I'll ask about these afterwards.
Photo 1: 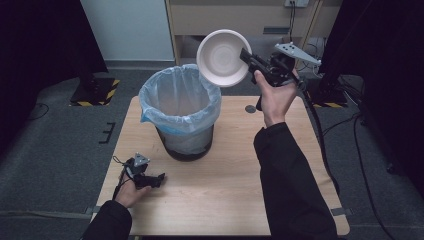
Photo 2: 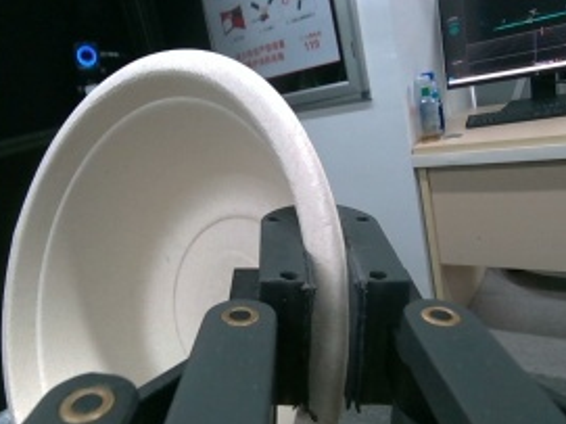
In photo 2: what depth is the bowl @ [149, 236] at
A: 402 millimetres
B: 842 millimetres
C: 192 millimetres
C: 192 millimetres
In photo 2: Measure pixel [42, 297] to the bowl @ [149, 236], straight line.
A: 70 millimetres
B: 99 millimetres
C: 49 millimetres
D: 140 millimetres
C: 49 millimetres
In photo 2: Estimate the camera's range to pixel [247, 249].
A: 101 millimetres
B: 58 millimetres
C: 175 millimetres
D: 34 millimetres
C: 175 millimetres
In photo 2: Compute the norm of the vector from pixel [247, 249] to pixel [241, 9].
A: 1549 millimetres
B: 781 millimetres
A: 1549 millimetres
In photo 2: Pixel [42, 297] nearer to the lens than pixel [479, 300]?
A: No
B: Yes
B: Yes
